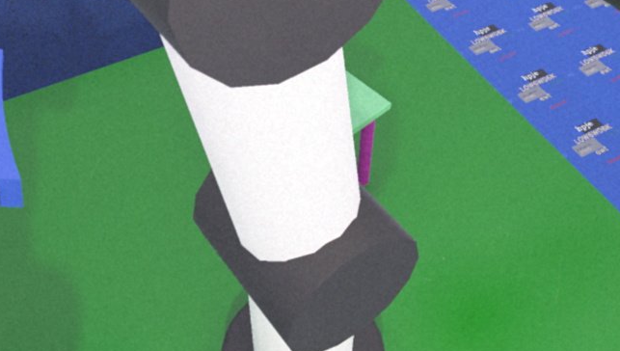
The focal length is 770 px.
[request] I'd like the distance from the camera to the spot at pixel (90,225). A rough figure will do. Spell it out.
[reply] Sixty-eight centimetres
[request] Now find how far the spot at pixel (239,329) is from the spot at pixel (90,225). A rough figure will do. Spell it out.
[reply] Nineteen centimetres
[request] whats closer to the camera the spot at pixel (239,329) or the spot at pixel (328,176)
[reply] The spot at pixel (328,176)
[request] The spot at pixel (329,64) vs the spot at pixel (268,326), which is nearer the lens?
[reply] The spot at pixel (329,64)
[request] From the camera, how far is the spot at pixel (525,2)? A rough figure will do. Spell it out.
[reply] Two hundred thirty-five centimetres
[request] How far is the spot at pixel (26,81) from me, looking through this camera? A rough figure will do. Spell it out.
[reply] One hundred six centimetres
